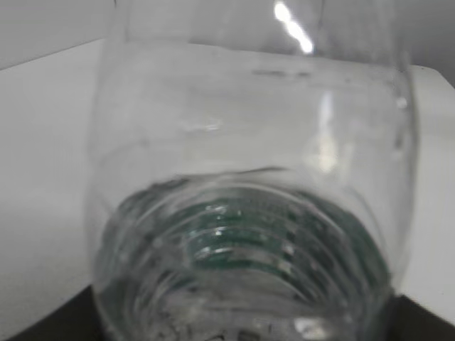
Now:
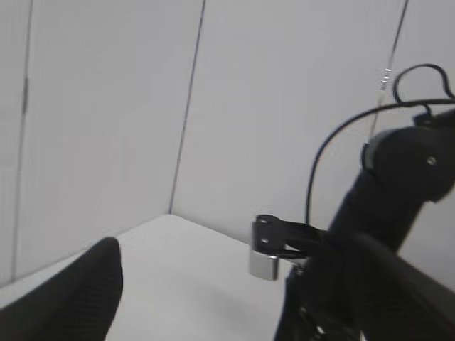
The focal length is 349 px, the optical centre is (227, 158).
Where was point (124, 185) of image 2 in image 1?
out of view
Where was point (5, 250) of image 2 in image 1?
out of view
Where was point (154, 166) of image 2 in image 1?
out of view
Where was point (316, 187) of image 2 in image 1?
out of view
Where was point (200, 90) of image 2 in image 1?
out of view
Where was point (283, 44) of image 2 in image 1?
out of view
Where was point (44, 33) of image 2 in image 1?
out of view
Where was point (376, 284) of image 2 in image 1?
on the gripper
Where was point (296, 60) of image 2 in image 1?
out of view
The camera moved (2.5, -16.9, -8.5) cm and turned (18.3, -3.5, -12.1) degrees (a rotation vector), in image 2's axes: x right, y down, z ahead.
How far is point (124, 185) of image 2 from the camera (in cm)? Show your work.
Same point in image 1: out of view, so can't triangulate
Depth by eye: about 70.1 cm
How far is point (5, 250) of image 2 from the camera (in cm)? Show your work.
Same point in image 1: out of view, so can't triangulate
Depth by eye: about 50.3 cm
